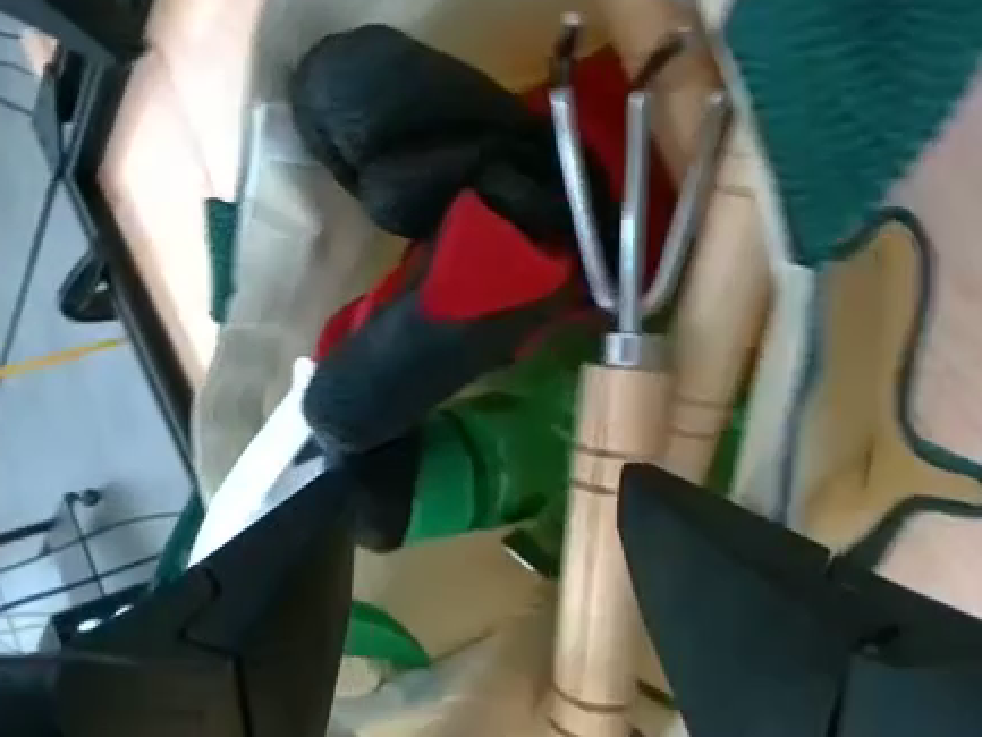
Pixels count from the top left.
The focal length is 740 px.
Q: Horizontally speaking, is the black-and-red glove located at (418, 289) between the wooden-handled fork located at (615, 402) and the left edge of the image?
A: yes
Q: If we keep only the pixel columns to the left of the wooden-handled fork located at (615, 402)'s center, is the black-and-red glove located at (418, 289)'s center kept?
A: yes
